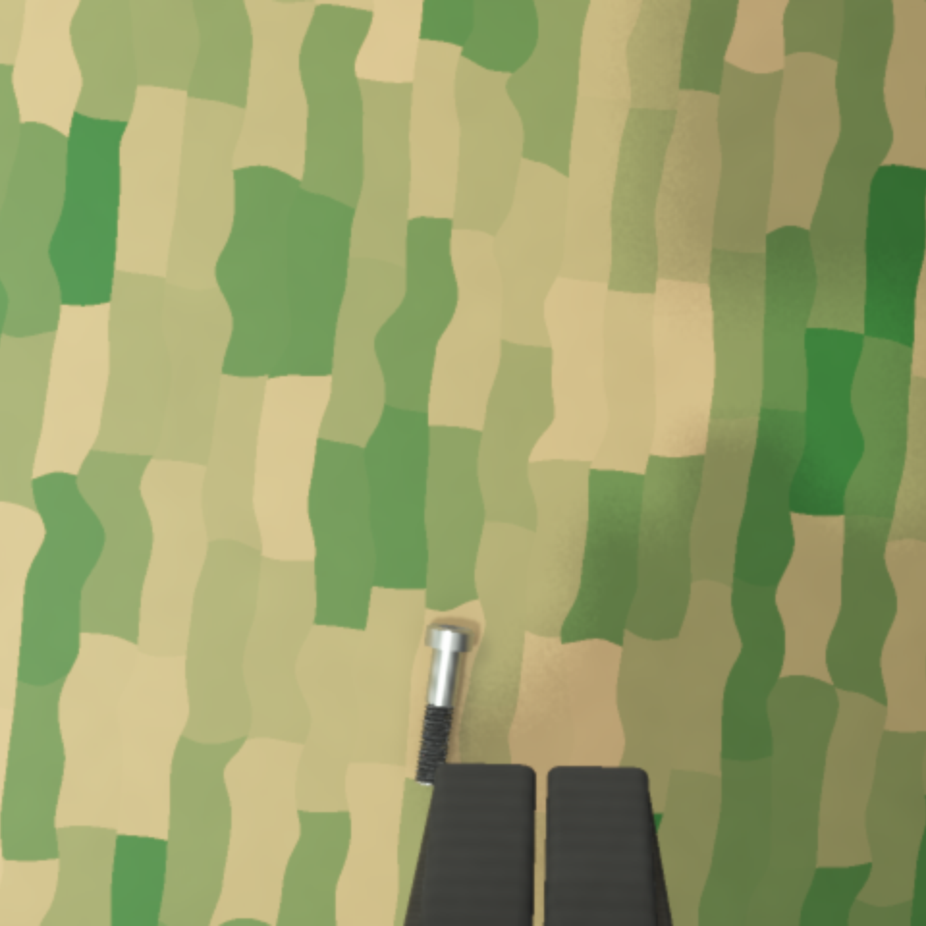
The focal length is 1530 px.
gap between jaw tips and the bolt (cm)? No need to be exact. Leave out the unit. 14
Sideways distance, fingertips to the spot at pixel (371, 386) (cm)? No need to be exact. Leave out the unit. Use signs: + is right. -3
How far are the pincers' tips from the spot at pixel (70, 382) (cm)? No need to be exact. Leave out the unit. 16
Along the gripper's pointing direction, would the spot at pixel (371, 386) lie beyond a 8.9 cm advance? Return a boolean. true
